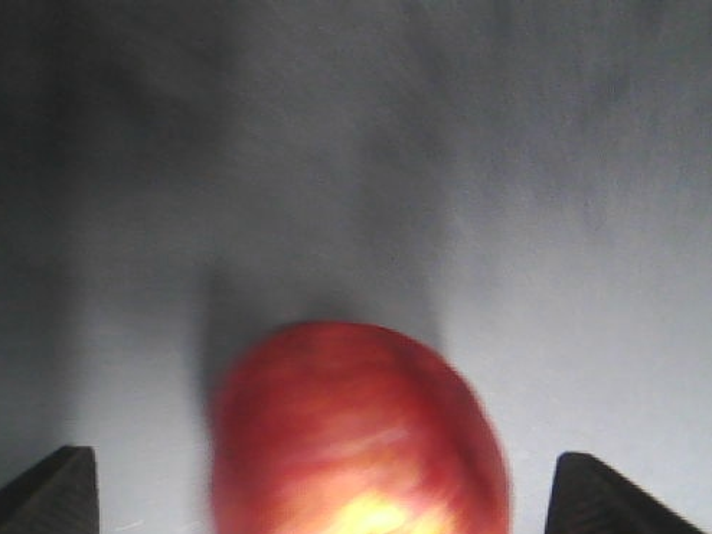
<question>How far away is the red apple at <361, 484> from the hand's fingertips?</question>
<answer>1.6cm</answer>
